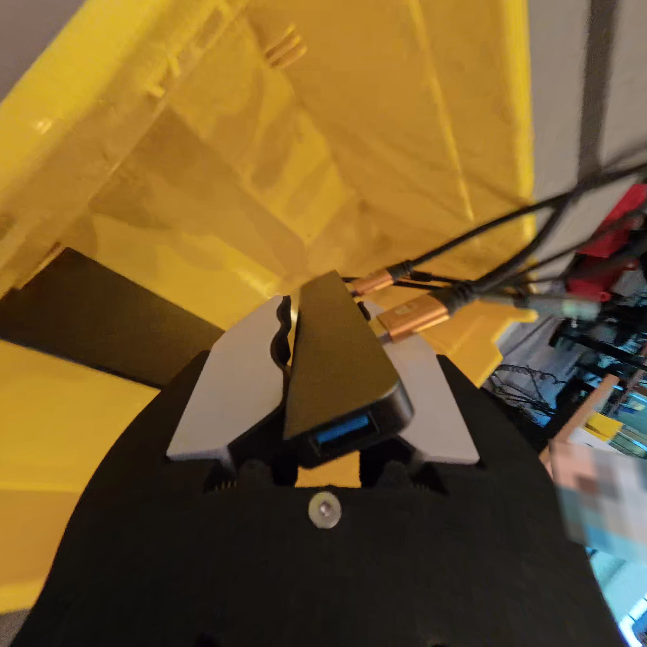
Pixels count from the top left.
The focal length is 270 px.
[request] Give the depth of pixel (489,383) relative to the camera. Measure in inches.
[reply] Its depth is about 102 in.
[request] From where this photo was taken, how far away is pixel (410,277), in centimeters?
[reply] 16 cm from the camera.
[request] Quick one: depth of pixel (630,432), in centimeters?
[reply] The depth is 400 cm.
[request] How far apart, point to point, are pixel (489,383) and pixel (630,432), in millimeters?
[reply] Close to 3417 mm.
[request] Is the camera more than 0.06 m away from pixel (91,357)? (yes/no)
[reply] Yes.
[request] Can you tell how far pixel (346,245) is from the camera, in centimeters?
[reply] Roughly 20 cm.
